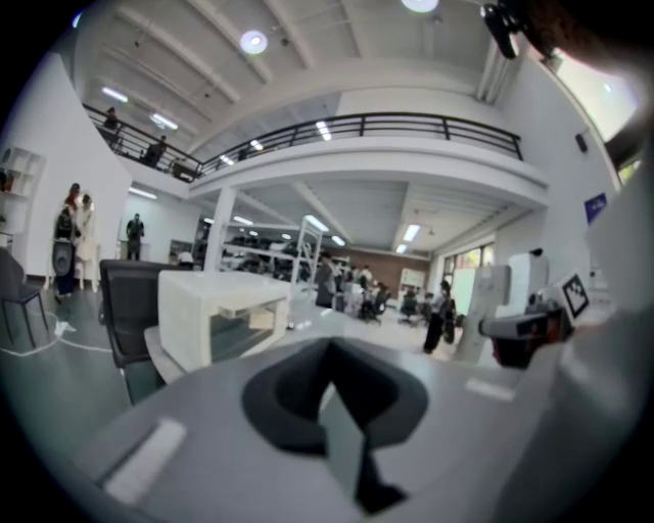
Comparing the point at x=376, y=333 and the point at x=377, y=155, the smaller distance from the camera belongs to the point at x=377, y=155.
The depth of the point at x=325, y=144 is 1.82 m.
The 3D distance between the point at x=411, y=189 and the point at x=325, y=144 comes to 1.38 m.
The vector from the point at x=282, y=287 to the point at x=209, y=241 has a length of 3.06 m.
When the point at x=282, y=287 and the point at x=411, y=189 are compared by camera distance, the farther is the point at x=411, y=189.
